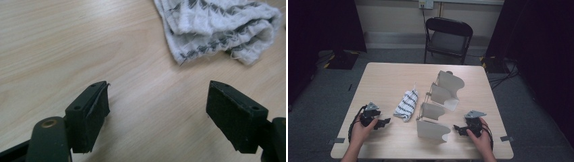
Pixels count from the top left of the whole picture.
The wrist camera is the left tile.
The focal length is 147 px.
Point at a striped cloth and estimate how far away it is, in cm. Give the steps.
Location: (219, 27)
Endpoints: (164, 32), (276, 32)
Size in pixels = 276 - 164 = 112 px
True size ≈ 10.0 cm
Depth = focal length * true size / size in pixels = 147 * 10.0 / 112 = 13.1 cm
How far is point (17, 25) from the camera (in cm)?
13.6
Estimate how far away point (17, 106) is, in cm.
10.6
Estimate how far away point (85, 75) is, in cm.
12.1
